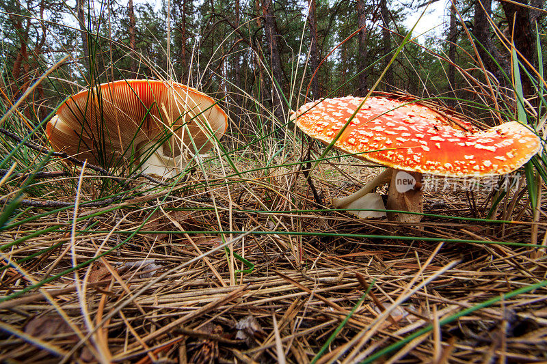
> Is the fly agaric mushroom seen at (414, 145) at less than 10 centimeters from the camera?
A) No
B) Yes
A
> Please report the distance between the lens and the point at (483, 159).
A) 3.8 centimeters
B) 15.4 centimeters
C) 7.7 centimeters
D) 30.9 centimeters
B
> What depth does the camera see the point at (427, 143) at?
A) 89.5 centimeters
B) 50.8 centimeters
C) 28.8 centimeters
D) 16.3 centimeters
D
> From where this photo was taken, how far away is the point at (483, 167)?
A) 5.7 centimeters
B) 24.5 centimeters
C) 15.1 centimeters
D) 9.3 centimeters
C
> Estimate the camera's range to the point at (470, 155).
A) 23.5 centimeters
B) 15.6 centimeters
B
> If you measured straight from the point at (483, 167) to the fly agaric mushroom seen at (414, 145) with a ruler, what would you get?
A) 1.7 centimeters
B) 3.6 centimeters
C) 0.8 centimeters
B
